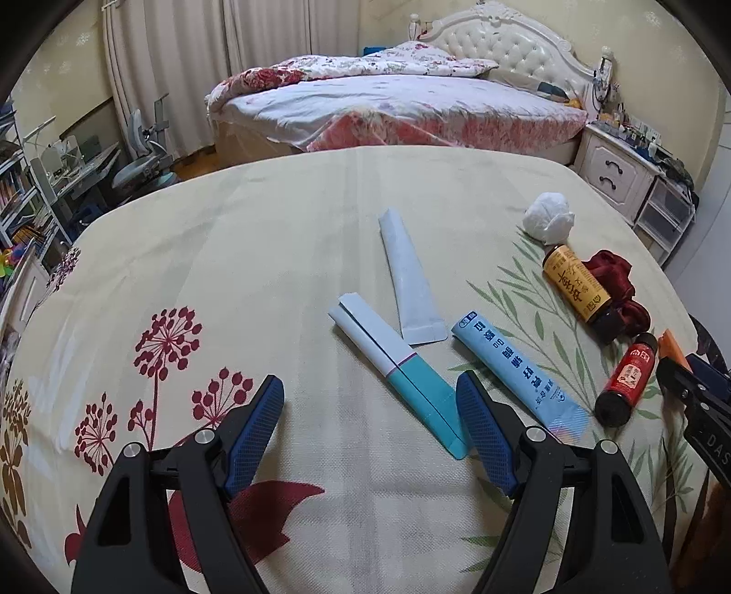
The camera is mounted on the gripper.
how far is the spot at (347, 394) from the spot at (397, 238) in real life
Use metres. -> 0.098 metres
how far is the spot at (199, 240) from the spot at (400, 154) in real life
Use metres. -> 0.224 metres
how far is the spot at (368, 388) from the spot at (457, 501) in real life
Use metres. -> 0.065 metres
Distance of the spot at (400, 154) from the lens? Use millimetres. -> 277 millimetres
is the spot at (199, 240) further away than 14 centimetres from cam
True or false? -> true
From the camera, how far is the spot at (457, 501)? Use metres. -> 0.090 metres
